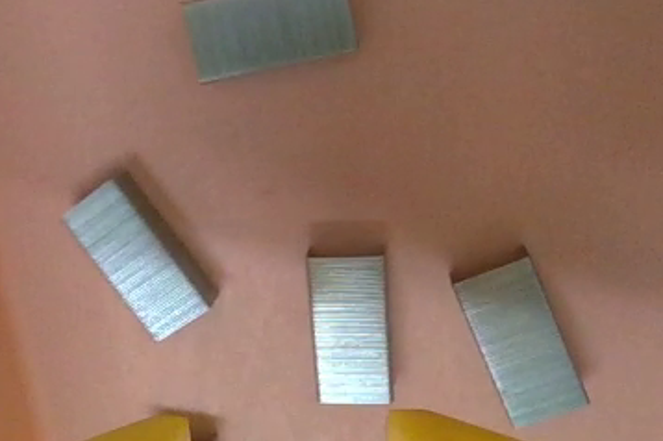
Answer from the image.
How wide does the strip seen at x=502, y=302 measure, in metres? 0.012 metres
